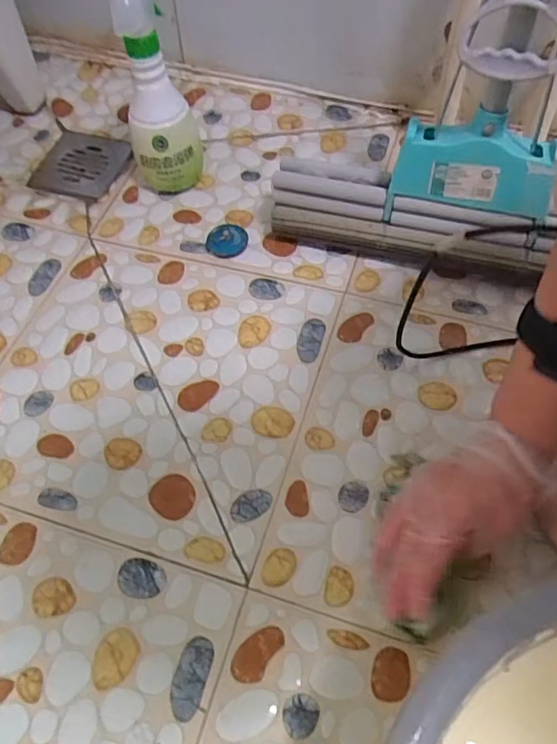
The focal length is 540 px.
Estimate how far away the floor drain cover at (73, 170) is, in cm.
67.8
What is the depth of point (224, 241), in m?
0.582
